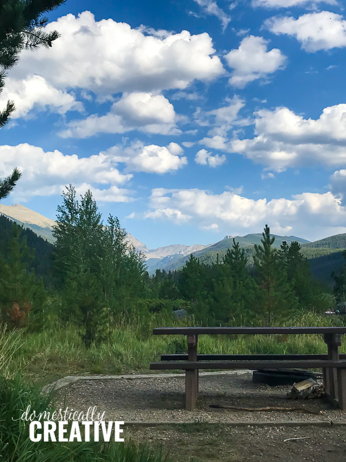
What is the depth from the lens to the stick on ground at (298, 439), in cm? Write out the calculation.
Opposite edges: (282, 441), (310, 437)
True span across the line of sight: about 22.8 cm
Span in the image = sqrt((310 - 282)^2 + (441 - 437)^2) = 28 px
Focal length: about 440 px
Depth = focal length * true span / span in the image = 440 * 22.8 / 28 = 358.3 cm
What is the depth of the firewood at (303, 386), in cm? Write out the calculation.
Opposite edges: (291, 389), (316, 381)
True span across the line of sight: about 29.9 cm
Span in the image = sqrt((316 - 291)^2 + (389 - 381)^2) = 26 px
Depth = focal length * true span / span in the image = 440 * 29.9 / 26 = 506.0 cm
